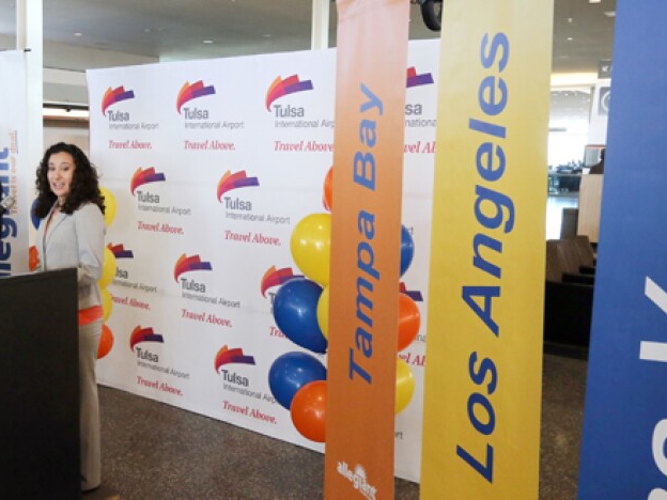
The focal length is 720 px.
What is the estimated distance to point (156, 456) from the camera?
365 centimetres

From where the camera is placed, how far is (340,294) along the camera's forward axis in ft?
7.13

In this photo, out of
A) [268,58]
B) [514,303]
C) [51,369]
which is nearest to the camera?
[514,303]

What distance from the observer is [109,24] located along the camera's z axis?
10.7 metres

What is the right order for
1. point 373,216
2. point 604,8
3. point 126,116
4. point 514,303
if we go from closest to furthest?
point 514,303 < point 373,216 < point 126,116 < point 604,8

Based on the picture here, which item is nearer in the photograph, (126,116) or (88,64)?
(126,116)

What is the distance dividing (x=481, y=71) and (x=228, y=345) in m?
2.92

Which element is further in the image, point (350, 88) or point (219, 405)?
point (219, 405)

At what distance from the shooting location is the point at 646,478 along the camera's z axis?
127 cm

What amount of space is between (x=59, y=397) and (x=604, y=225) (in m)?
2.14

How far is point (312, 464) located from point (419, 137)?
1706mm

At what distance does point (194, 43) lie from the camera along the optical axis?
41.3 feet

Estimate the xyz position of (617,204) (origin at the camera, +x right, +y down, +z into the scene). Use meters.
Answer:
(0.49, -0.08, 1.25)

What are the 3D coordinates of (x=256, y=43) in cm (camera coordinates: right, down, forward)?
(-137, -364, 1268)

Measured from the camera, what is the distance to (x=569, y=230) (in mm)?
9874

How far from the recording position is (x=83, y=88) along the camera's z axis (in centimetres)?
1279

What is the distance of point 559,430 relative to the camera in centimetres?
429

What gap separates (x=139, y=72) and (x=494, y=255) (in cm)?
344

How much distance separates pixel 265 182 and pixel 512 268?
2.53m

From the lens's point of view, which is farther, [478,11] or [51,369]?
[51,369]

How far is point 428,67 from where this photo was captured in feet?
10.7

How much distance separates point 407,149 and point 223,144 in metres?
1.19

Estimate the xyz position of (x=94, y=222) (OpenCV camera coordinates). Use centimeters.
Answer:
(-102, -12, 307)
